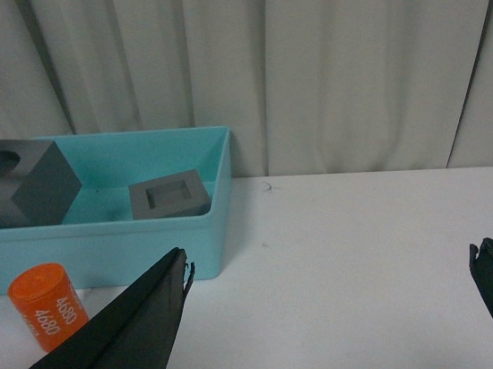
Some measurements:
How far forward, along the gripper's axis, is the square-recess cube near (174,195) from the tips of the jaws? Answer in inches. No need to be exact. That'd be 12 in.
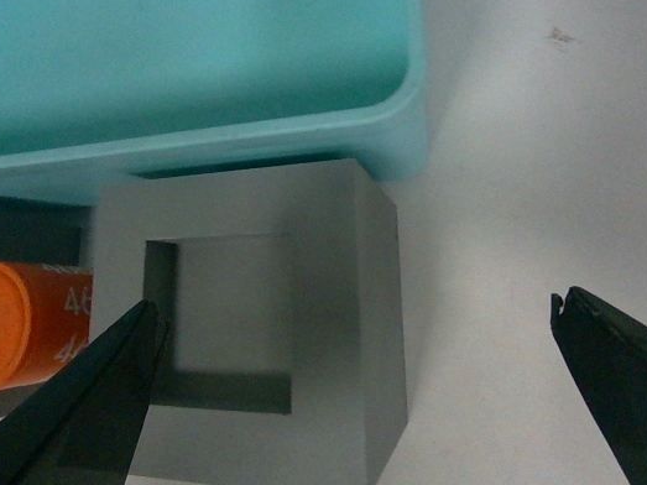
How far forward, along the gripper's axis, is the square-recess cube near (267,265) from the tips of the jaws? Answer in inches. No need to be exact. That'd be 2 in.
